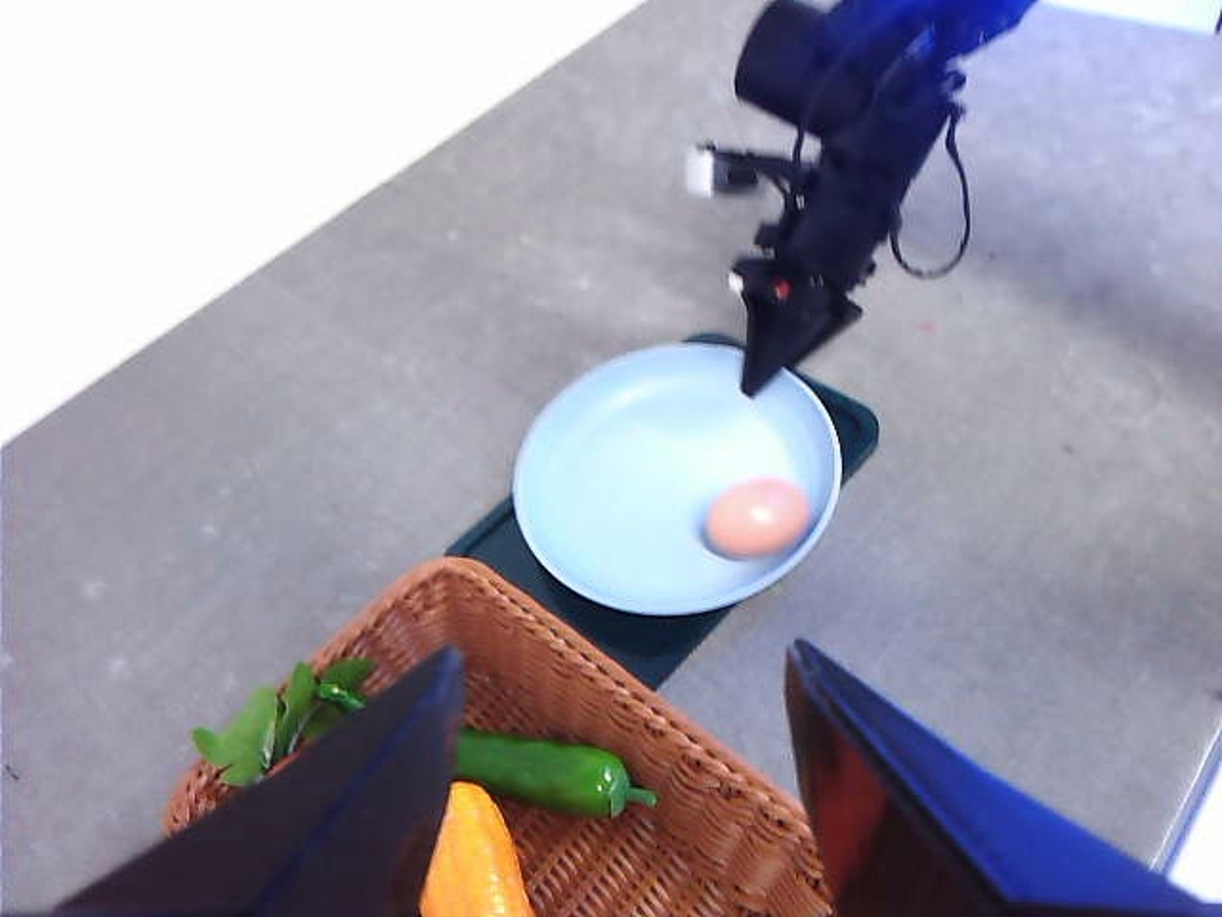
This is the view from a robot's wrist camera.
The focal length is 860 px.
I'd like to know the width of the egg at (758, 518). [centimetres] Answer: approx. 6.4cm
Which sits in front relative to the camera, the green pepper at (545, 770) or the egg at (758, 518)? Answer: the green pepper
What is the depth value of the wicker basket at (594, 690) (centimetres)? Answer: approx. 42.9cm
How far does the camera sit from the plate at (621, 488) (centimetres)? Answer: approx. 57.9cm
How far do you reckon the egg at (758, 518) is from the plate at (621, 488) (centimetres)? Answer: approx. 10.6cm
